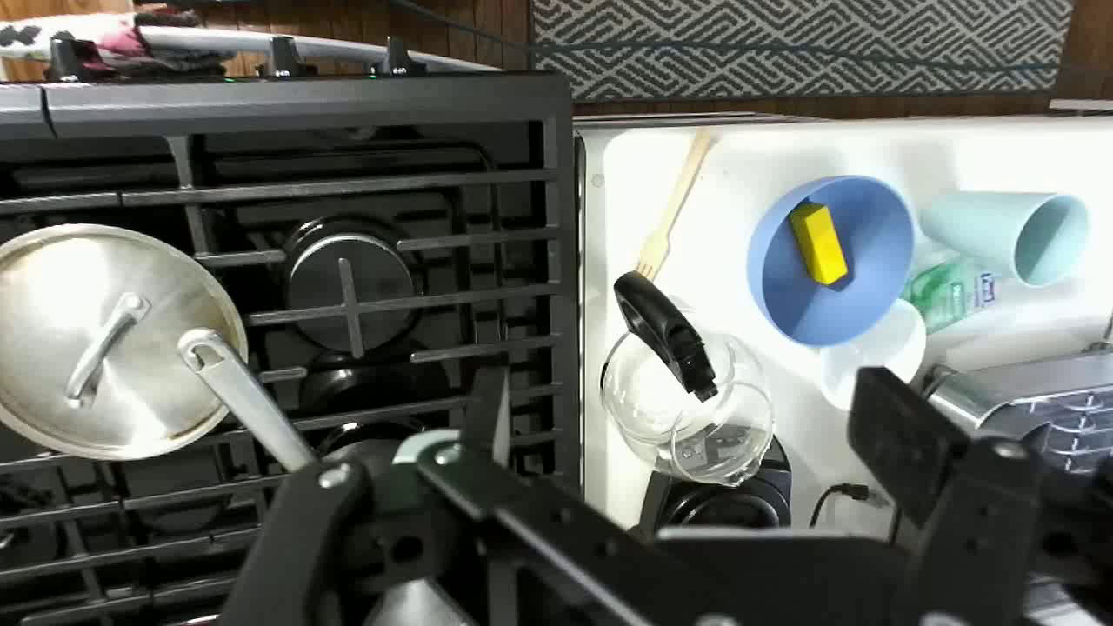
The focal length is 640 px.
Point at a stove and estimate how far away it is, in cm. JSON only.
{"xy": [396, 170], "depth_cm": 53.9}
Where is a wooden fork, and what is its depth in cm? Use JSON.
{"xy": [655, 249], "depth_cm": 62.7}
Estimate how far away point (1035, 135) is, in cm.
69.2
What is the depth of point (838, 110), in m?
1.628
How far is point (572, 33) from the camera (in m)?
1.417
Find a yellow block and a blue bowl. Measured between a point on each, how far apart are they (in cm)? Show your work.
Yellow block: pixel (809, 218), depth ≈ 62.6 cm
Blue bowl: pixel (821, 314), depth ≈ 65.9 cm
Offset across the image ≈ 9.7 cm
Depth offset = 65.9 - 62.6 = 3.3 cm
Straight-line distance = sqrt(offset across the image^2 + depth offset^2) = sqrt(9.7^2 + 3.3^2) = 10.2 cm
